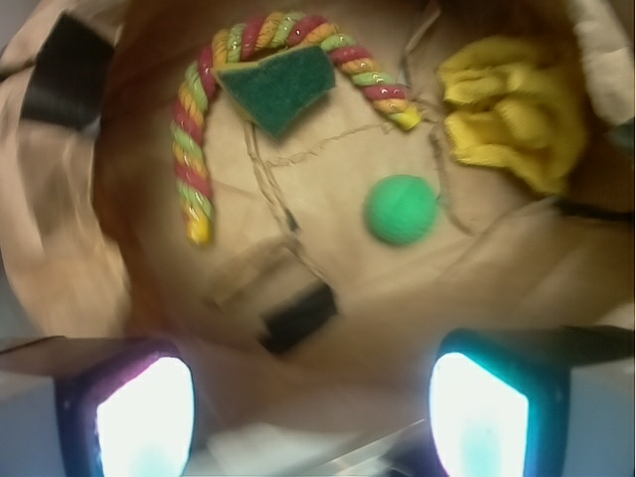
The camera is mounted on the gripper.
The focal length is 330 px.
From this vantage point, how far off is the yellow cloth at (517, 124)? ~16.7 cm
Could you check which is nearer to the camera, the green ball at (400, 209) or the point at (339, 402)? The green ball at (400, 209)
Need the closer of the wood chip at (247, 275) and the point at (268, 399) to the camera. The wood chip at (247, 275)
Now determine: the green-and-yellow sponge at (279, 89) or the point at (215, 247), which is farther from the camera? The point at (215, 247)
Is the camera more than 9 cm away from the point at (241, 280)? Reply YES or NO. YES
Does the point at (73, 111) sit beyond the 6.2 cm mark from the camera? Reply YES or NO. YES
I need to know if the point at (533, 77) is closer than 6 cm to the camera. Reply YES or NO. NO
